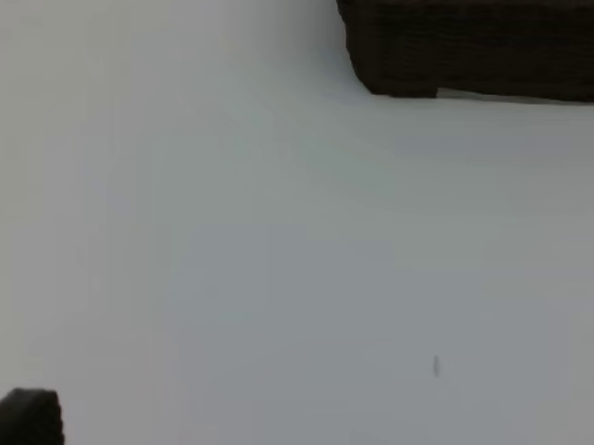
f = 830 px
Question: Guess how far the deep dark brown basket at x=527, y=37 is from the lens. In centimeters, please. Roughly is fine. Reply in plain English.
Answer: The deep dark brown basket at x=527, y=37 sits 48 centimeters from the camera.

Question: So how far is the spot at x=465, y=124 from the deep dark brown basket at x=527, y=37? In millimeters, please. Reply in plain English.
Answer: The 3D distance between the spot at x=465, y=124 and the deep dark brown basket at x=527, y=37 comes to 68 millimeters.

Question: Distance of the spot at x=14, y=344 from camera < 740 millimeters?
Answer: yes

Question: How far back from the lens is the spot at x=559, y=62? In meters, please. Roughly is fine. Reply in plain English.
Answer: In camera coordinates, the spot at x=559, y=62 has a depth of 0.50 meters.

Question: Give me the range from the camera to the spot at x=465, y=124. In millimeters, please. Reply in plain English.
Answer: Looking through the camera, the spot at x=465, y=124 is about 524 millimeters away.

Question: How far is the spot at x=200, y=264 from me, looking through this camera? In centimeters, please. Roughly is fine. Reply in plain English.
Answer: Seen from the camera, the spot at x=200, y=264 lies at a depth of 45 centimeters.

